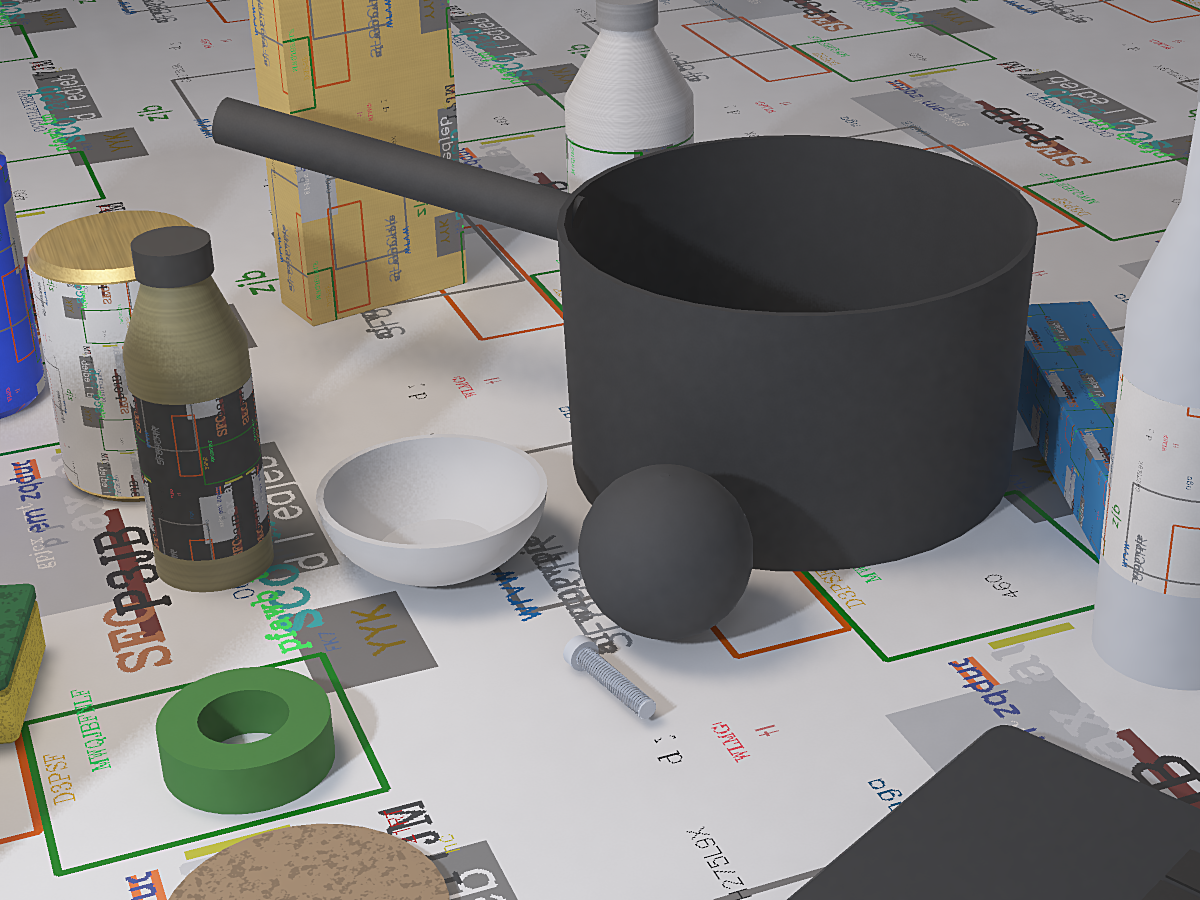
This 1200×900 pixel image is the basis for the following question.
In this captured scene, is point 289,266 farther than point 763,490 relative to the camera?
Yes

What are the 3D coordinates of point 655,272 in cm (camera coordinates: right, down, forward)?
(2.6, -8.3, 93.3)

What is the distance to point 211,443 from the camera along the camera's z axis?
777mm

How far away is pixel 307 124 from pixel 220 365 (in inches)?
6.59

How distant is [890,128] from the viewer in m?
1.27

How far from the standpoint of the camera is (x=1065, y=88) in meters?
1.33

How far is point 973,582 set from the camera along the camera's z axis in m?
0.80

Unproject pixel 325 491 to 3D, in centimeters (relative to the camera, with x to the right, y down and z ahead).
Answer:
(-11.2, 1.7, 81.2)

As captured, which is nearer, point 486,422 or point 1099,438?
point 1099,438

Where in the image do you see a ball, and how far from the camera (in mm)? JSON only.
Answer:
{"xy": [665, 552], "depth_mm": 727}

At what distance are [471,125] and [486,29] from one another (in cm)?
21.2

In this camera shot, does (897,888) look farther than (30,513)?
No

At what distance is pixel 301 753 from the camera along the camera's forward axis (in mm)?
682

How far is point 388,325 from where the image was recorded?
1027mm

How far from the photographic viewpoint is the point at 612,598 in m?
0.74

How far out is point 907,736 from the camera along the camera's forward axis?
71.0 centimetres

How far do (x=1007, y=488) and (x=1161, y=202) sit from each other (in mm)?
356

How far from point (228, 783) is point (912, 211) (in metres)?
0.42
